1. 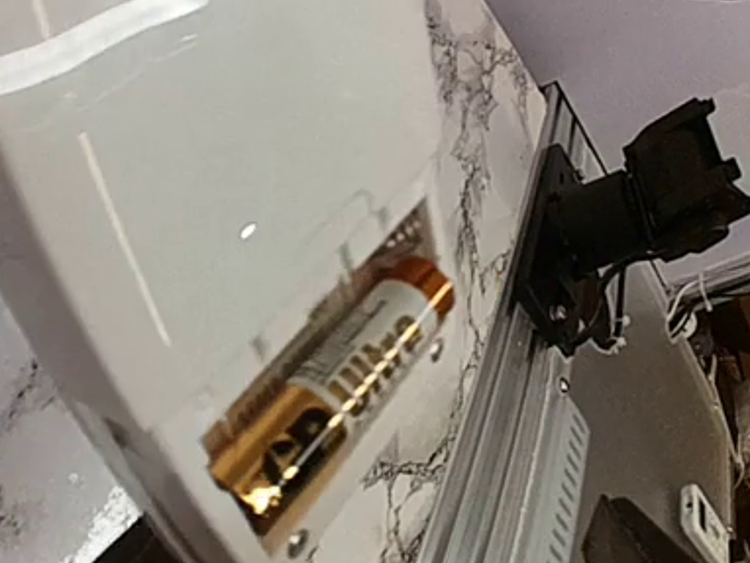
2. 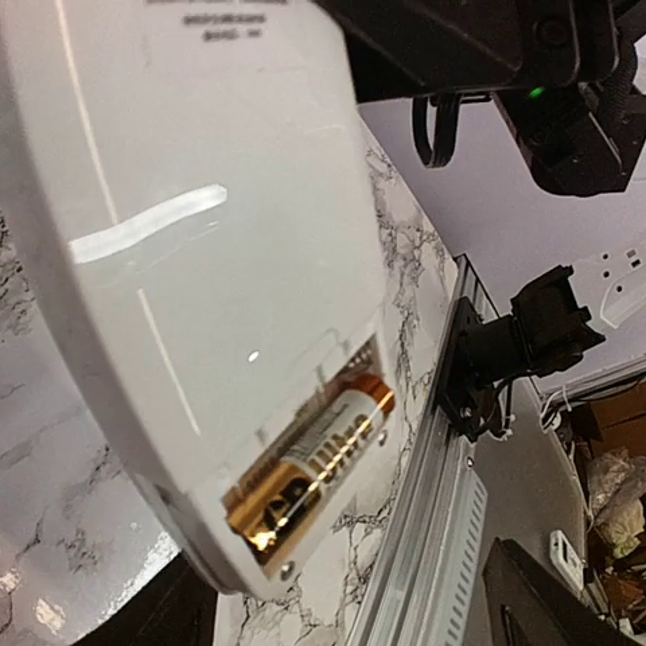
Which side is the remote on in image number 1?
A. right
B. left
B
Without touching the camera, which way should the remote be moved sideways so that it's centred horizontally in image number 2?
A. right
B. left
A
